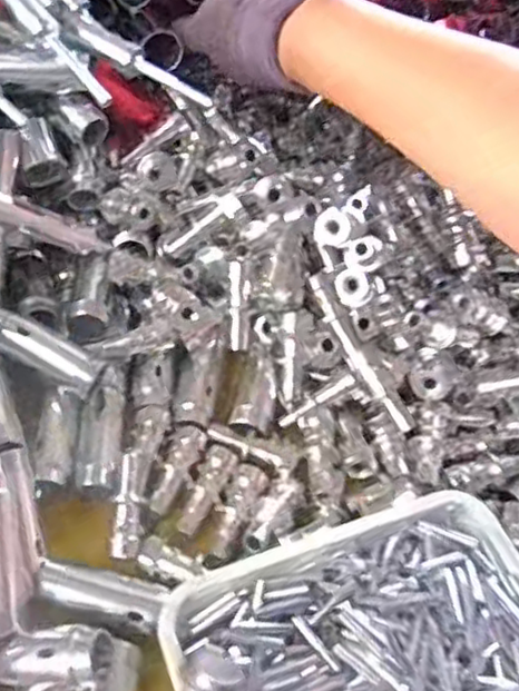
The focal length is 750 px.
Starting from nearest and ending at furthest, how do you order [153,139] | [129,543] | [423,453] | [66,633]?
[66,633] < [129,543] < [423,453] < [153,139]

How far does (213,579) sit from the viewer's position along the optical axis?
0.37 m

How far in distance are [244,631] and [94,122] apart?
29.0cm

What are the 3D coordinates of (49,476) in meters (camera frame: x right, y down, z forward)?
(-0.110, 0.068, 0.393)

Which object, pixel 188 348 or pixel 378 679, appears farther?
pixel 188 348

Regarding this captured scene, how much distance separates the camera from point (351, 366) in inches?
17.63

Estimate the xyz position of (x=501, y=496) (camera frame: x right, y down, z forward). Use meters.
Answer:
(0.129, 0.080, 0.433)

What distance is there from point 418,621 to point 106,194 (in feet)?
0.95

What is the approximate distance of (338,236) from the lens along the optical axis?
0.44m

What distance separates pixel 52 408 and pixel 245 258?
0.14m

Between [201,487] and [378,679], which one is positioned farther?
[201,487]

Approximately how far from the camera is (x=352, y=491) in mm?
431

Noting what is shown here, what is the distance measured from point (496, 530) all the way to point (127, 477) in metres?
0.18

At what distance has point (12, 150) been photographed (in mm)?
425

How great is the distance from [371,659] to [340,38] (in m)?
0.29

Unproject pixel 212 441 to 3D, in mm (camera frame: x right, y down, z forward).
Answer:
(-28, 53, 430)

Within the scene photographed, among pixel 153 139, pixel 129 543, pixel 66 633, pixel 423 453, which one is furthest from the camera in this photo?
pixel 153 139

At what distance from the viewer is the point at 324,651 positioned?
359mm

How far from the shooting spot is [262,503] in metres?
0.41

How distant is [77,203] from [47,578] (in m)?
0.22

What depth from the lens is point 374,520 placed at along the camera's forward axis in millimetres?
394

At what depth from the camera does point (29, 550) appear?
36.7cm

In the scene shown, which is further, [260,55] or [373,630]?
[260,55]
